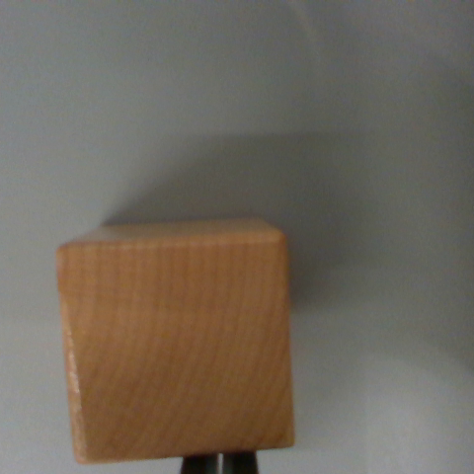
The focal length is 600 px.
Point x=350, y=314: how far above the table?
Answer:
~0.0 cm
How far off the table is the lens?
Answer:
~15.7 cm
